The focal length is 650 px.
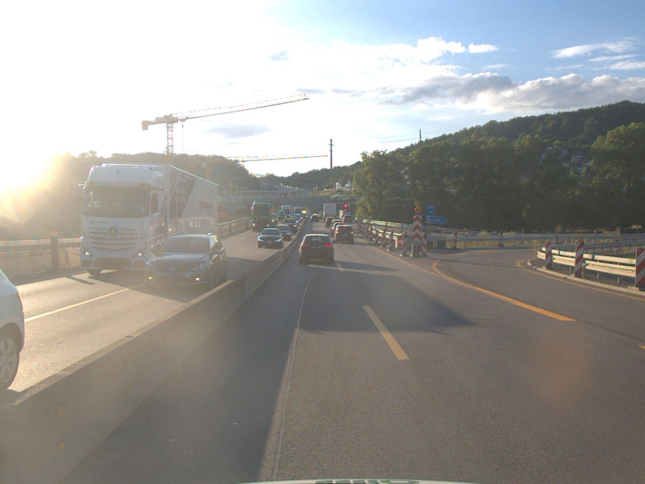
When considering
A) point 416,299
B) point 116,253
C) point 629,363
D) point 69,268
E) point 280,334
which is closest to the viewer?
point 629,363

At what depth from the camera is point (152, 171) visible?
24.3 meters

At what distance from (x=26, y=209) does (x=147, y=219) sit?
24119mm

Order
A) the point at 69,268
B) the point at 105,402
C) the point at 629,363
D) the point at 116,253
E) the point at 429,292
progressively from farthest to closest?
the point at 69,268, the point at 116,253, the point at 429,292, the point at 629,363, the point at 105,402

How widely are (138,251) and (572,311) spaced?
15.5 meters

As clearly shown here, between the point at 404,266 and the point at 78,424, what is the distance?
27.7 meters

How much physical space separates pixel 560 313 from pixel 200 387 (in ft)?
30.0

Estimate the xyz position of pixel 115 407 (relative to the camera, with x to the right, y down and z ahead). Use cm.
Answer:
(-165, 126, 523)

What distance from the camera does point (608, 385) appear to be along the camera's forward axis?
6.95m

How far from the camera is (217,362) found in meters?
8.06

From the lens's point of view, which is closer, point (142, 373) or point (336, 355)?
point (142, 373)

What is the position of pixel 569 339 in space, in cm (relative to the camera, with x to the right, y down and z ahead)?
(384, 144, 1005)

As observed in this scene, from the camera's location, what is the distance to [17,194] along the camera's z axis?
149ft

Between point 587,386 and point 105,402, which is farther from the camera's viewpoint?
point 587,386

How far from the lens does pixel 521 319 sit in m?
12.4

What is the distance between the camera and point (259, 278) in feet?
61.8

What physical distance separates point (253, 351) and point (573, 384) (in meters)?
4.08

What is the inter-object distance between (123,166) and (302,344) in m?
18.8

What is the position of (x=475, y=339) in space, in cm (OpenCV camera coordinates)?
(236, 143, 1000)

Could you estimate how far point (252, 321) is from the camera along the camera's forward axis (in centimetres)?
1178

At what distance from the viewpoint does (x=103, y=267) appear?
23.7 metres

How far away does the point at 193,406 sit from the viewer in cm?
603
